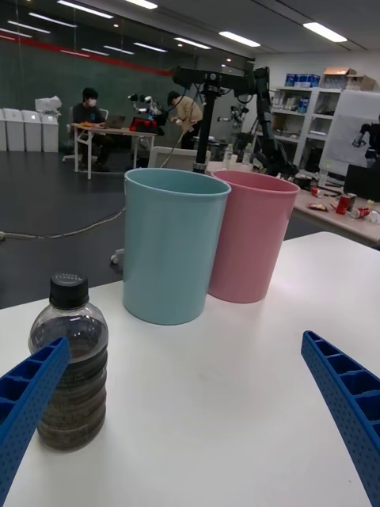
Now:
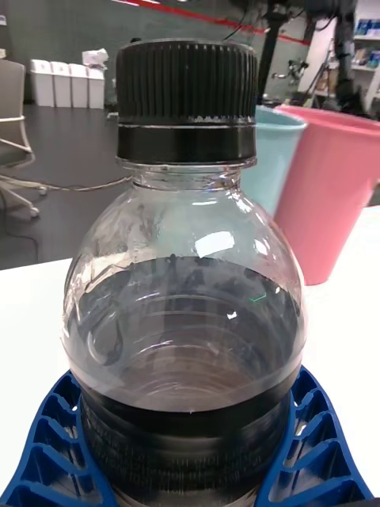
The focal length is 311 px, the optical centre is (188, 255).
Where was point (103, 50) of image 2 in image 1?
[56, 97]
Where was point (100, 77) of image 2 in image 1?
[54, 122]
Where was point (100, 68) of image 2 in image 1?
[54, 114]
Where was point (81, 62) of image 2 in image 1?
[34, 108]
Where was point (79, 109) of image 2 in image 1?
[33, 153]
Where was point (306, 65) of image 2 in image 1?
[246, 110]
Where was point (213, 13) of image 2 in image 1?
[159, 66]
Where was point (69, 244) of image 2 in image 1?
[31, 287]
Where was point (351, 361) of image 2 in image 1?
[278, 353]
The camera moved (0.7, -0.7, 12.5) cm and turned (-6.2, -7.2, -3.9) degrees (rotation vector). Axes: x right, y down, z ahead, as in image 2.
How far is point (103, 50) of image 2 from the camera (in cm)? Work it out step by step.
In image 1: (56, 97)
Lens distortion: small
Without the rotation = (56, 97) rotated by (6.2, 7.2, 3.9) degrees = (105, 52)
Parallax in x = 105 - 103 = 2 px, too small to triangulate
Depth ≈ 557.4 cm
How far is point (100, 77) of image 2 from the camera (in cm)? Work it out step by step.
In image 1: (54, 122)
Lens distortion: small
Without the rotation = (54, 122) rotated by (6.2, 7.2, 3.9) degrees = (103, 79)
Parallax in x = 103 - 100 = 3 px, too small to triangulate
Depth ≈ 560.8 cm
